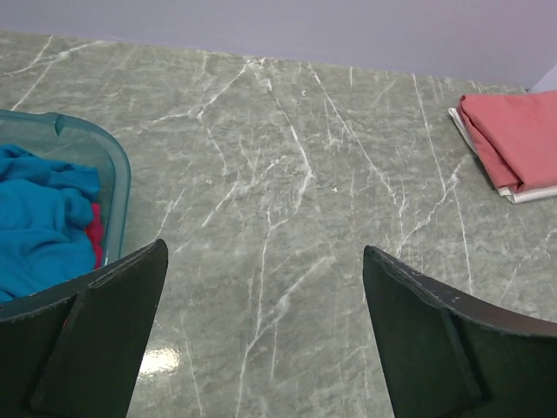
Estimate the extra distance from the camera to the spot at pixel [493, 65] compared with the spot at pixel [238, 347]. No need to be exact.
39 cm farther.
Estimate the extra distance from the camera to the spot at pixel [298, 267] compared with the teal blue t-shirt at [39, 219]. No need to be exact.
15 cm farther.
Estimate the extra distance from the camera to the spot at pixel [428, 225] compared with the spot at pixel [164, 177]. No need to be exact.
7 cm farther.
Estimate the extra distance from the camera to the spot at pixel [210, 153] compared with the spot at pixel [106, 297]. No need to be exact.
37 cm farther.
